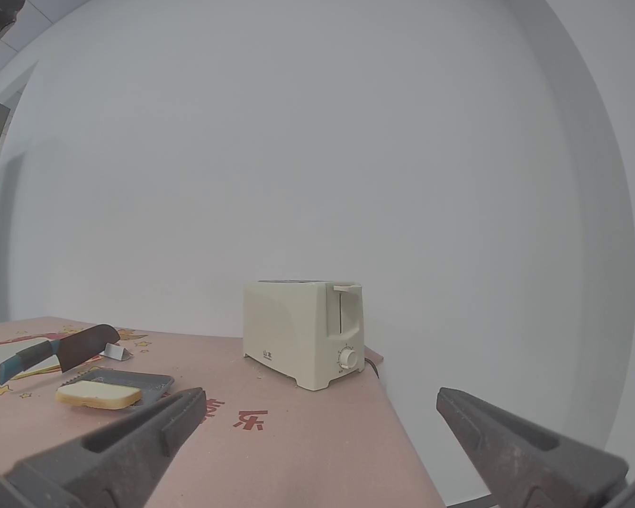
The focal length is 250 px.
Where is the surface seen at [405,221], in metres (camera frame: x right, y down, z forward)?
(0.240, -0.092, 0.646)

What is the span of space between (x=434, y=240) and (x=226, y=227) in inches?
22.62

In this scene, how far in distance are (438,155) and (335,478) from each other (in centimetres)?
78.4

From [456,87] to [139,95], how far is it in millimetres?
1146

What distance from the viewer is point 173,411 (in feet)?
0.23

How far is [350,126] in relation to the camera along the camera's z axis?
0.68m

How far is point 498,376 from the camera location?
0.58 m

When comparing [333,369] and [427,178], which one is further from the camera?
[427,178]

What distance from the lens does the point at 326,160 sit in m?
0.67

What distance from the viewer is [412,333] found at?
61.4 cm

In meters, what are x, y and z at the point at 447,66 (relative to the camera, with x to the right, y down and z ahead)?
(0.457, -0.685, 0.698)

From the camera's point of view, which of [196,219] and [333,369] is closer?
[333,369]

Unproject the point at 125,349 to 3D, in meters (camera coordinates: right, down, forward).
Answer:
(-0.387, 0.186, 0.394)

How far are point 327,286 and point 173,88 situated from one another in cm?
90.3

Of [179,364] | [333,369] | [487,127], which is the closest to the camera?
[333,369]

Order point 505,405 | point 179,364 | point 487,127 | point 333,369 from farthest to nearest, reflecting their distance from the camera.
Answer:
point 487,127, point 505,405, point 179,364, point 333,369

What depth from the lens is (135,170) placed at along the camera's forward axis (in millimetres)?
690

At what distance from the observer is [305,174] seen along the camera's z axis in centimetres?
66.9

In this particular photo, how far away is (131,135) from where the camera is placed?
0.70 meters

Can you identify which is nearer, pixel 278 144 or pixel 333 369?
pixel 333 369

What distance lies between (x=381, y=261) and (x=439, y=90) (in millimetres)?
624

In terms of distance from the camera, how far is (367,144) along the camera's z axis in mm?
673

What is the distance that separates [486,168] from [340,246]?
53.2 cm
